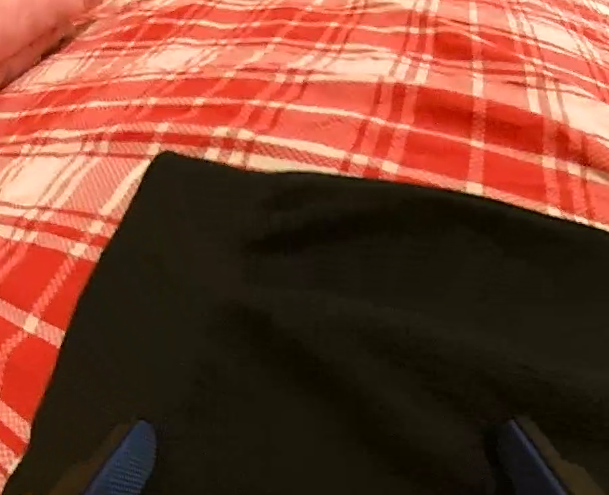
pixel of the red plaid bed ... (x=436, y=66)
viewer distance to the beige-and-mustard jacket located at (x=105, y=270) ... not found
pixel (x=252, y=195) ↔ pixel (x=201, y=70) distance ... 17.7 centimeters
